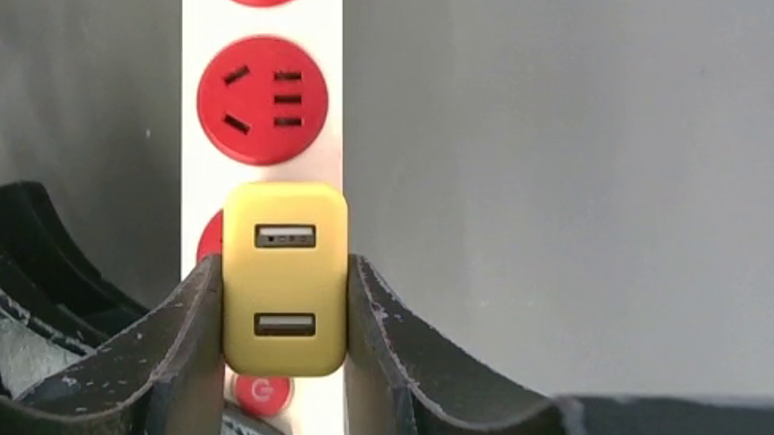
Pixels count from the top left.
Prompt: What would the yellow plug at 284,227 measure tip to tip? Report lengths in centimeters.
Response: About 3.9 cm, I think.

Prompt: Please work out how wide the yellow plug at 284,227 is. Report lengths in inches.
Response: My estimate is 1.0 in.

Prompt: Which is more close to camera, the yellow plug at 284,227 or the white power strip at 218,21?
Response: The yellow plug.

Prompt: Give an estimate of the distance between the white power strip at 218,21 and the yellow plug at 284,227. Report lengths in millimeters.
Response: About 67 mm apart.

